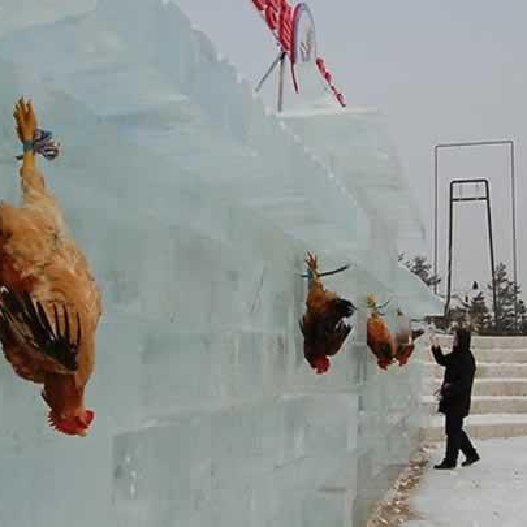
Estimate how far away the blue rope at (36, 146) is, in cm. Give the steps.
Edge pixels: (15, 157), (58, 157)
Actual size ≈ 9.2 cm
Apparent size = 58 − 15 = 43 px
Focal length ≈ 840 px
Depth = focal length × actual size / apparent size = 840 × 9.2 / 43 = 179.7 cm
